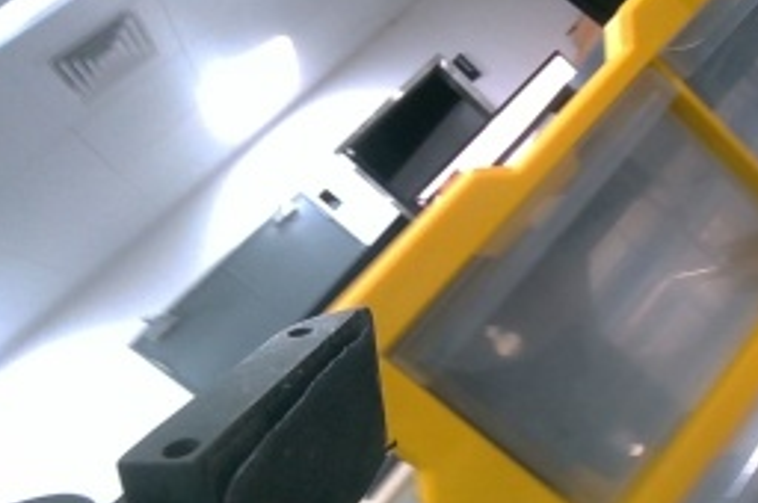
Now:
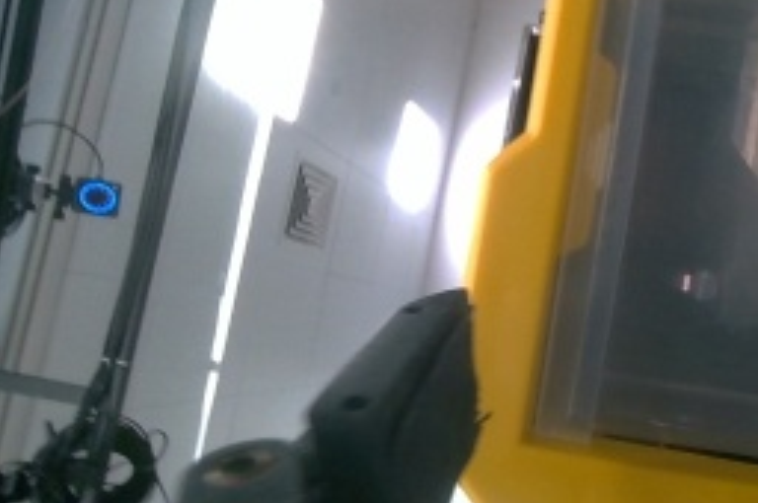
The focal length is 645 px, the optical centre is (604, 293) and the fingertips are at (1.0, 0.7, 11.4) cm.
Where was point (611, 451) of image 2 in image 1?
[438, 397]
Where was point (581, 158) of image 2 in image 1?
[532, 204]
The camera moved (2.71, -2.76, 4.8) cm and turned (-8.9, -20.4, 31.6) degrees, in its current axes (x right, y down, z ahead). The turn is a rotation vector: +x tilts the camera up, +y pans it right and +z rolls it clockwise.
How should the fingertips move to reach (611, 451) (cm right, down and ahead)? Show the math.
Match in image 1: (438, 397)
Lens distortion: small
With the camera's turn undone = (438, 397) rotated by (8.9, 20.4, -31.6) degrees = (711, 307)
Disparity in y = 307 - 451 = -144 px
Pixels from centre = 307 - 293 = 14 px
Depth = (focal length * move down - pixels from centre * move ahead) / disparity = (645 * (-2.76) - 14 * 4.8) / (-144) = (-1780.2 - 67.2) / (-144) = -1847.4 / (-144) = 12.8 cm
Right of the camera = (x - centre x) * depth / focal length = (611 - 604) * 12.8 / 645 = 0.1 cm
Down from the camera = (y - centre y) * depth / focal length = (451 - 293) * 12.8 / 645 = 3.1 cm
From the fingertips = (right, down, depth) - fingertips = (0.1, 3.1, 12.8) - (1.0, 0.7, 11.4) = (-0.9, 2.4, 1.4) cm
Between the fingers? no
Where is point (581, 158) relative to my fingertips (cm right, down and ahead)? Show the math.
Match in image 1: (532, 204)
Lens distortion: small
With the camera's turn undone = (532, 204) rotated by (8.9, 20.4, -31.6) degrees = (688, 92)
Disparity in x = 688 - 581 = 107 px
Pixels from centre = 688 - 604 = 84 px
Depth = (focal length * move right - pixels from centre * move ahead) / disparity = (645 * 2.71 - 84 * 4.8) / 107 = (1747.95 - 403.2) / 107 = 1344.75 / 107 = 12.6 cm
Right of the camera = (x - centre x) * depth / focal length = (581 - 604) * 12.6 / 645 = -0.4 cm
Down from the camera = (y - centre y) * depth / focal length = (158 - 293) * 12.6 / 645 = -2.6 cm
From the fingertips = (right, down, depth) - fingertips = (-0.4, -2.6, 12.6) - (1.0, 0.7, 11.4) = (-1.4, -3.3, 1.2) cm
Between the fingers? no
